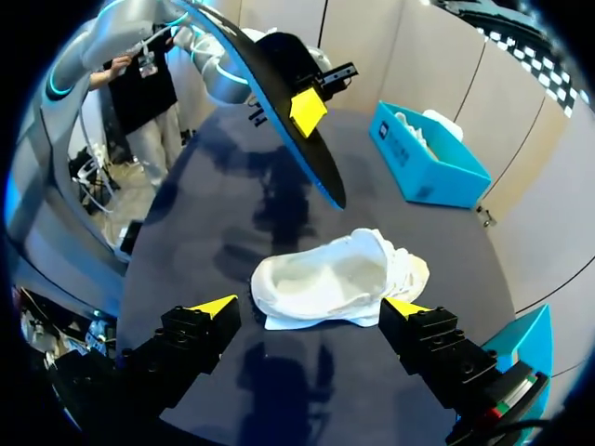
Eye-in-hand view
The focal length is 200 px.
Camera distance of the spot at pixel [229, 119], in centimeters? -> 62.1
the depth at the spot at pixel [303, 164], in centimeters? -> 11.3
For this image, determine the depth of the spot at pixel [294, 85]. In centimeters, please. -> 16.4
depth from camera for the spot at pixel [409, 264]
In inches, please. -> 10.6
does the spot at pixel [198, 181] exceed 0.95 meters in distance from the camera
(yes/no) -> no
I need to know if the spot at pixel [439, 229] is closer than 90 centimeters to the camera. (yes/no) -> yes
